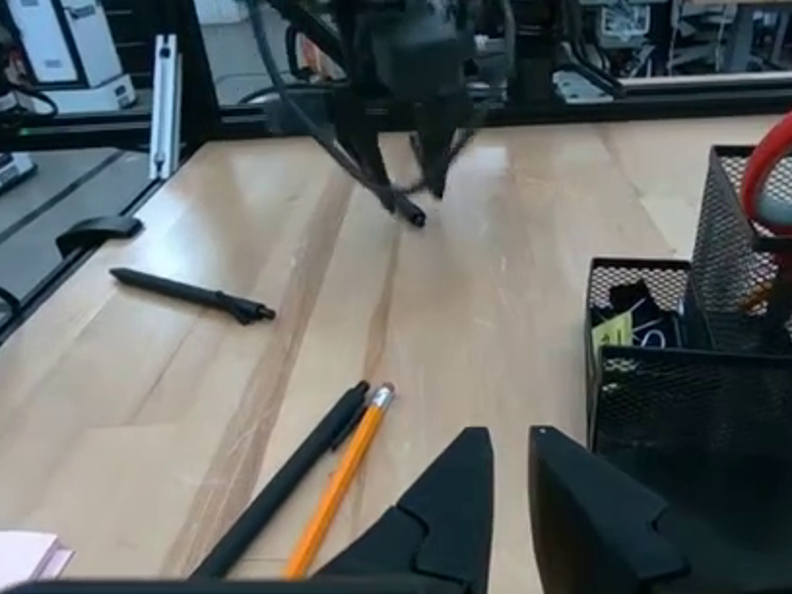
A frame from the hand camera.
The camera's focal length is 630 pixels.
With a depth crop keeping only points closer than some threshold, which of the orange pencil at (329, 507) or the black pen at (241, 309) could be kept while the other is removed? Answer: The orange pencil.
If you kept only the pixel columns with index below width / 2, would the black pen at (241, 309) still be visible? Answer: Yes.
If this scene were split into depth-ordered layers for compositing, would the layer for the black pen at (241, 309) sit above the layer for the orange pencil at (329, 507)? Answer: No.
